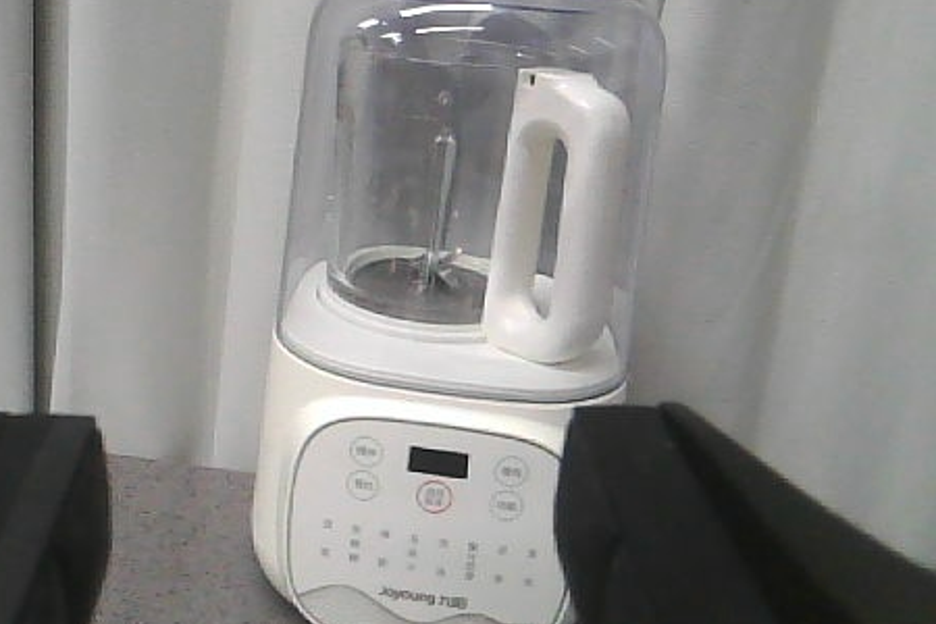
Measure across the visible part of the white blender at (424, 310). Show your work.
Real span ≈ 20.1 cm
Edge pixels: (280, 293), (625, 336)
Span in the image = sqrt((625 - 280)^2 + (336 - 293)^2) = 348 px
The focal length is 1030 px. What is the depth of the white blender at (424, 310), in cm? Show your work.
Depth = focal length * real span / span in the image = 1030 * 20.1 / 348 = 59.5 cm
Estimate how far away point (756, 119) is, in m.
0.667
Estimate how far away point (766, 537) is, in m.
0.083
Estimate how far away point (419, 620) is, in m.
0.543
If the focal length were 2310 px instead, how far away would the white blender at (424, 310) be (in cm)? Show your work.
Depth = focal length * real span / span in the image = 2310 * 20.1 / 348 = 133.4 cm
